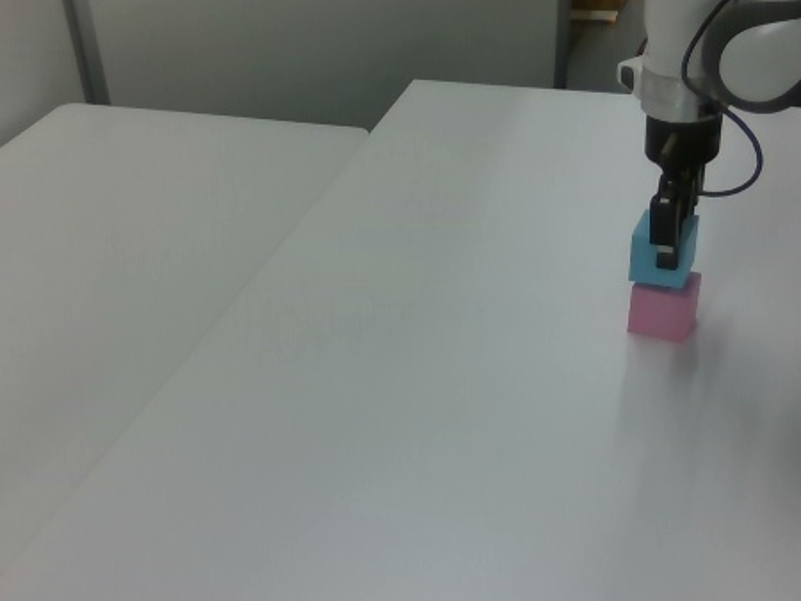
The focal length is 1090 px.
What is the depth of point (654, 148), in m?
1.12
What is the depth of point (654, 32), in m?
1.04
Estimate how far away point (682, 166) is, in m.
1.11
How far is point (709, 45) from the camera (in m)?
0.95
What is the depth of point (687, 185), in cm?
113.8
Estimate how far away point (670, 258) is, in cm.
117.5
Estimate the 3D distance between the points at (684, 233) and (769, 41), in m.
0.35
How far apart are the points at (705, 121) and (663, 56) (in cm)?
9.1
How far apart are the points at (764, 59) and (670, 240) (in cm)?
26.2
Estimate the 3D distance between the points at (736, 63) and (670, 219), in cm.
22.2
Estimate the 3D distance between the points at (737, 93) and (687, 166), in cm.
17.0
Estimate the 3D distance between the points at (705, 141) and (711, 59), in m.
0.16
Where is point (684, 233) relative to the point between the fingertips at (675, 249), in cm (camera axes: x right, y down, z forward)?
1.5, -2.0, 1.7
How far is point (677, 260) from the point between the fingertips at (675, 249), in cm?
4.0
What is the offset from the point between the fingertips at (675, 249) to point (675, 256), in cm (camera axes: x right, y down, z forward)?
-1.1, 1.2, -3.8
